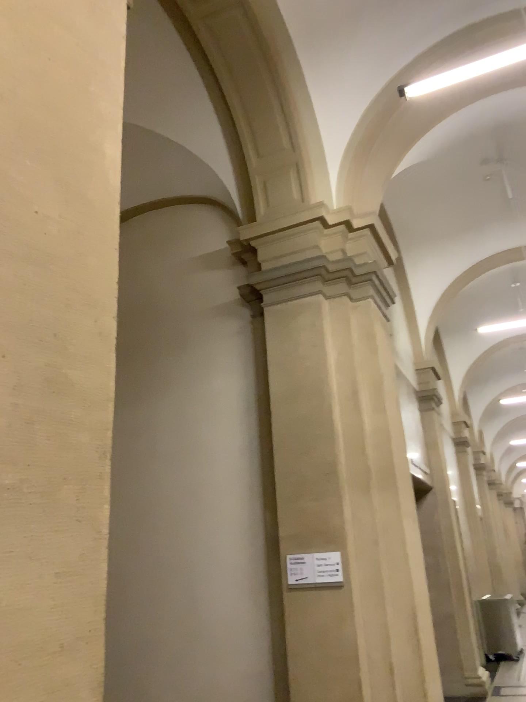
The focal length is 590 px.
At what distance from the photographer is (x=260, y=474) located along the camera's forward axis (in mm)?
4949

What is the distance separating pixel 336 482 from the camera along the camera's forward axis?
457cm

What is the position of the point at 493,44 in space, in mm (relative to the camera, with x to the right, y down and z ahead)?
(1315, -1751, 3363)

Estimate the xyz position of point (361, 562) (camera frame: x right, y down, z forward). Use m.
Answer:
(0.73, 1.60, 4.41)

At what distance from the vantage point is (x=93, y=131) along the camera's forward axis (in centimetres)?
173

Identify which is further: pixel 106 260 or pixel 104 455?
pixel 106 260

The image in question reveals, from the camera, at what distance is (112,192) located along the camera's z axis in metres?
1.72

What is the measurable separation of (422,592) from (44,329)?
13.0 ft

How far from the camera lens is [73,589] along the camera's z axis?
1.28m

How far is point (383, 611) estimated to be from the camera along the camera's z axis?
4316mm

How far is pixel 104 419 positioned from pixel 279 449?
11.1ft

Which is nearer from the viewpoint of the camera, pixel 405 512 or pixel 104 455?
pixel 104 455

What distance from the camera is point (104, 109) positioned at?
1.80 meters

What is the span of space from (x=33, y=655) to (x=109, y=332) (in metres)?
0.78

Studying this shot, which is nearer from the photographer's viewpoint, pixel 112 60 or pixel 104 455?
pixel 104 455

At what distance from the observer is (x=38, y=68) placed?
1.54 m

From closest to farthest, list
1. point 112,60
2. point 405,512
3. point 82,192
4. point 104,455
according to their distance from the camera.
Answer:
point 104,455
point 82,192
point 112,60
point 405,512

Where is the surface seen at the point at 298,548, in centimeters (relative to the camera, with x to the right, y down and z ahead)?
(26, 151, 445)

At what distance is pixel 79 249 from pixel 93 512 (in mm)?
671

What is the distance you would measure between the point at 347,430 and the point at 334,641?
5.06ft

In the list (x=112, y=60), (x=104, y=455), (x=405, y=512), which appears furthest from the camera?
(x=405, y=512)

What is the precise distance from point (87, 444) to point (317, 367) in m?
3.58

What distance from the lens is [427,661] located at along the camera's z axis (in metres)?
4.24
